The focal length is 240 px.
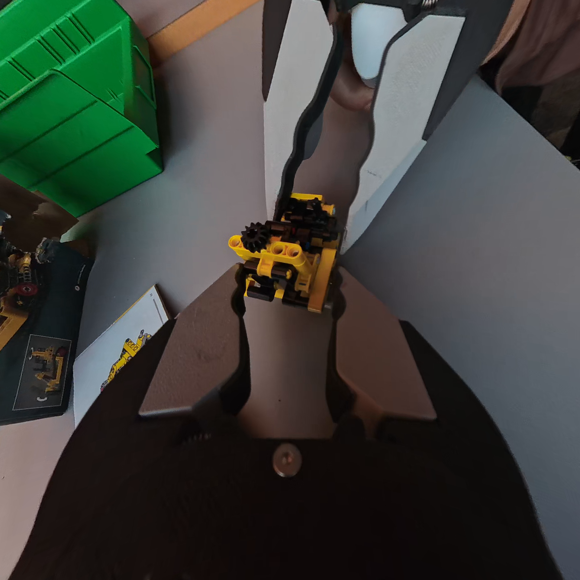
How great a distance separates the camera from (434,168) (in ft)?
0.562

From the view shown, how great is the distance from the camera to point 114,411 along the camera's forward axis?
0.062 m

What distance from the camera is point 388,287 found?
6.14 inches

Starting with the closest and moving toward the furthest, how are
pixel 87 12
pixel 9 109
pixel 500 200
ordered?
pixel 500 200 → pixel 9 109 → pixel 87 12

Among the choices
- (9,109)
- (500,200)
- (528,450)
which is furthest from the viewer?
(9,109)

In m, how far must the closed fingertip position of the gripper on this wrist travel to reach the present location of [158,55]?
0.386

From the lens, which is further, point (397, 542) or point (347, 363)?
point (347, 363)

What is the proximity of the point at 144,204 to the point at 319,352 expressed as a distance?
234mm

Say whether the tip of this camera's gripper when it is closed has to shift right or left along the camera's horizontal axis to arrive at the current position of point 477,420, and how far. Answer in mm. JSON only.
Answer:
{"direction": "right", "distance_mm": 47}

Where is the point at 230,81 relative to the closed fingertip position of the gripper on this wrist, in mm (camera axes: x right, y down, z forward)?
(-67, -219, 122)

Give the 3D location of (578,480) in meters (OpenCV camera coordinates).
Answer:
(0.126, 0.083, 0.106)

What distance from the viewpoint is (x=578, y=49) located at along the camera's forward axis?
153 millimetres

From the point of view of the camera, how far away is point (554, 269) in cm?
13.3

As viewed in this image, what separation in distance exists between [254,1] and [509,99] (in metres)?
0.324

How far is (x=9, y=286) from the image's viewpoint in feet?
0.577

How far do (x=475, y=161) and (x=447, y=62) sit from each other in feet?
0.303

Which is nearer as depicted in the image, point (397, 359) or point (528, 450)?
point (397, 359)

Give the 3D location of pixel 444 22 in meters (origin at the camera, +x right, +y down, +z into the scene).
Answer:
(0.059, -0.102, 0.093)

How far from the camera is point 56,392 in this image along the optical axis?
194mm

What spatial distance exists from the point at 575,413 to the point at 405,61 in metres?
0.174

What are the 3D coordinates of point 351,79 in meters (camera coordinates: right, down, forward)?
(0.038, -0.129, 0.149)

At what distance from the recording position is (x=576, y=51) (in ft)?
0.505

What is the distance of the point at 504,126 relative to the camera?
16.5 cm

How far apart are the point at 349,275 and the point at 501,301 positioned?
9.0 centimetres

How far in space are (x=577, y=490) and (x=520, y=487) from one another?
0.108 metres

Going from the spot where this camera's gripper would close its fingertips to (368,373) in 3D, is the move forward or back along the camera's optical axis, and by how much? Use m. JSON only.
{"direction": "back", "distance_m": 0.080}

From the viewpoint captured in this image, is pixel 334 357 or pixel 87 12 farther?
pixel 87 12
